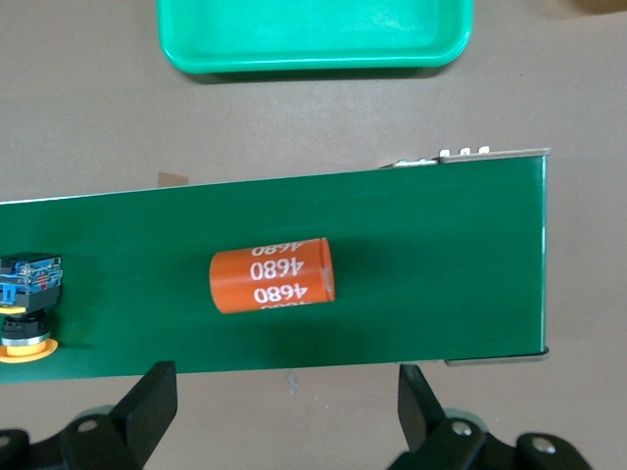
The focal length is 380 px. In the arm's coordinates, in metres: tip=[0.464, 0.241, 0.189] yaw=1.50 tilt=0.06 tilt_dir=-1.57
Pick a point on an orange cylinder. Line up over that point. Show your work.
Orange cylinder: pixel (284, 274)
Where the gripper would land: (315, 274)
Gap right in the picture: about -0.013 m
Gap up in the picture: about 0.026 m
Picture right, in the arm's axes = (cos(yaw), sin(yaw)) = (cos(1.50), sin(1.50)) = (0.071, 0.997)
Picture up, in the arm's axes = (-sin(yaw), cos(yaw)) = (-0.997, 0.071)
Move = gap right * picture right + gap up * picture up = -0.013 * (0.071, 0.997) + 0.026 * (-0.997, 0.071) = (-0.027, -0.011) m
Target = tip + move = (0.464, 0.241) + (-0.027, -0.011) = (0.437, 0.230) m
Length of the move = sqrt((-0.027)^2 + (-0.011)^2) = 0.029 m
Lined up before moving (within 0.02 m)? 0.029 >= 0.02, so no
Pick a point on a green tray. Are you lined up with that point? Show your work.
Green tray: pixel (208, 36)
Where the gripper would land: (315, 274)
Gap right in the picture: about -0.092 m
Gap up in the picture: about 0.214 m
Picture right, in the arm's axes = (cos(yaw), sin(yaw)) = (cos(1.50), sin(1.50)) = (0.071, 0.997)
Picture up, in the arm's axes = (-sin(yaw), cos(yaw)) = (-0.997, 0.071)
Move = gap right * picture right + gap up * picture up = -0.092 * (0.071, 0.997) + 0.214 * (-0.997, 0.071) = (-0.220, -0.077) m
Target = tip + move = (0.464, 0.241) + (-0.220, -0.077) = (0.244, 0.164) m
Length of the move = sqrt((-0.220)^2 + (-0.077)^2) = 0.233 m
Lined up (within 0.02 m)? 0.233 >= 0.02, so no
